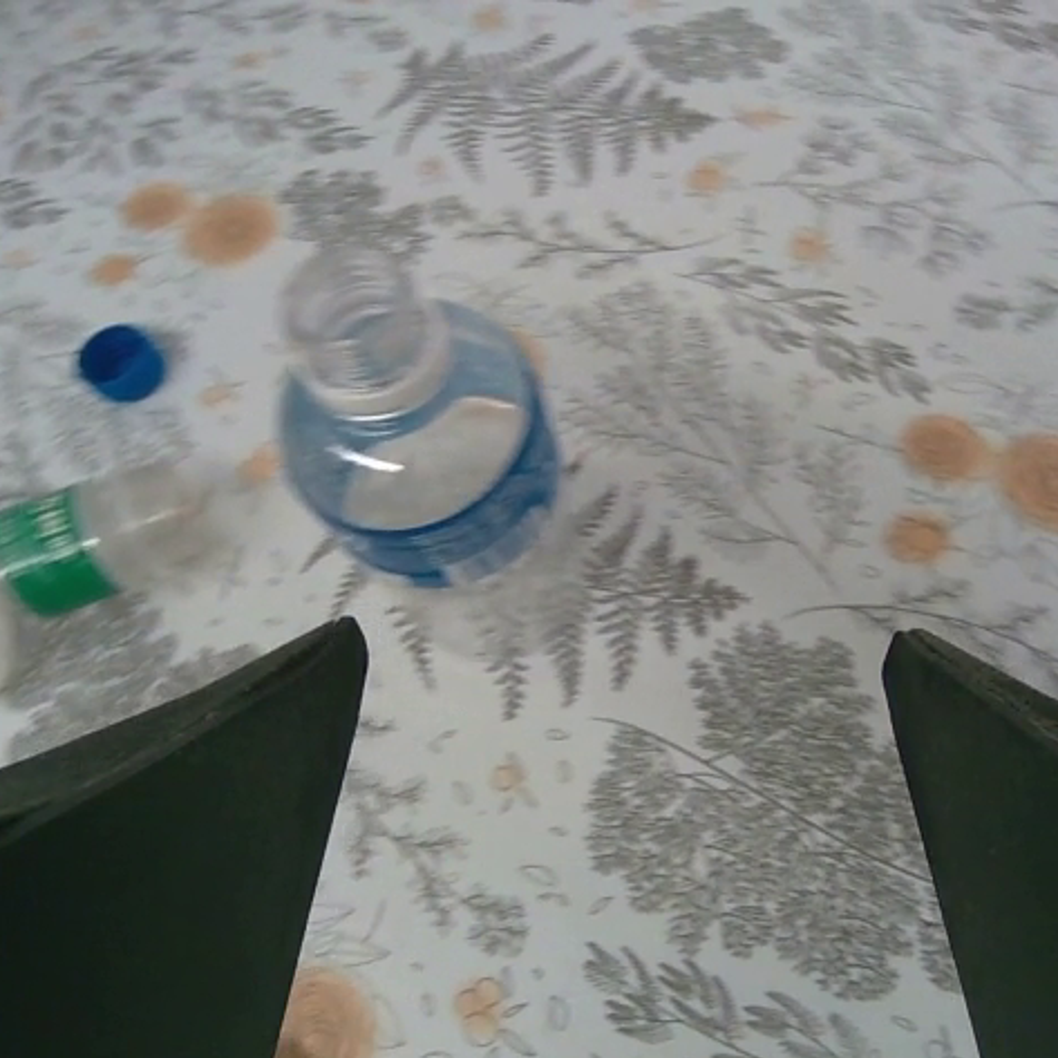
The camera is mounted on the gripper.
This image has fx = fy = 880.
Operator: Zoomed in at the bottom of this image and scrolling up, which of the wider bottle near (25, 571) or the blue cap near (126, 361) comes into view first?
Robot: The wider bottle.
Operator: Is the wider bottle near (25, 571)'s pixel x-coordinate less than half the image width?
Robot: Yes.
